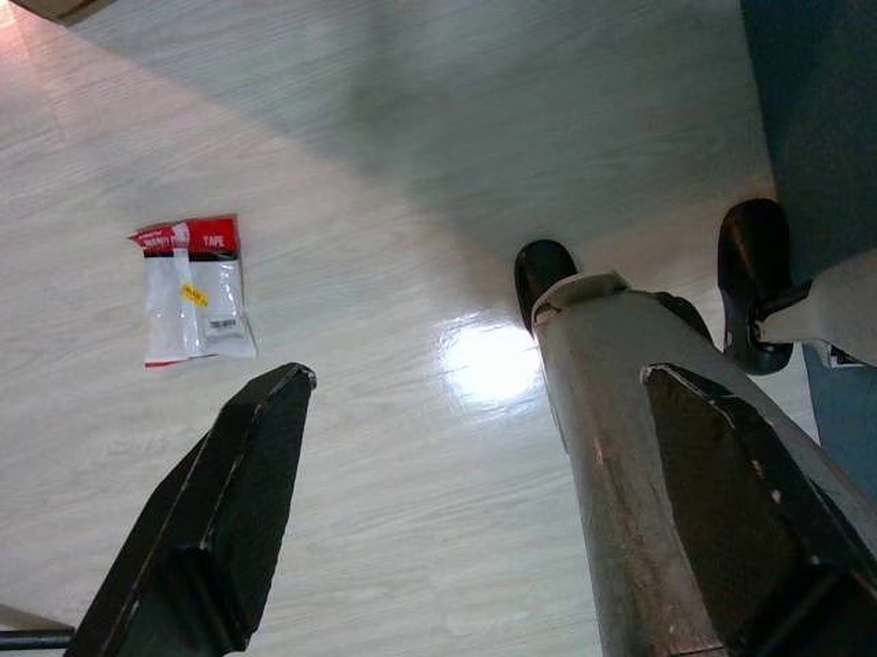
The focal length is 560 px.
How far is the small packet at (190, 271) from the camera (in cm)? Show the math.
Actual size ≈ 15.4 cm
Edge pixels: (185, 221), (200, 356)
Size in the image = √((200 - 185)² + (356 - 221)²) = 136 px
Distance from the camera = focal length · actual size / size in the image = 560 · 15.4 / 136 = 63.4 cm
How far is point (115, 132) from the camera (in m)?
0.609
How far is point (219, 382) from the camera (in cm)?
66.4
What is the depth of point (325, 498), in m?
0.694
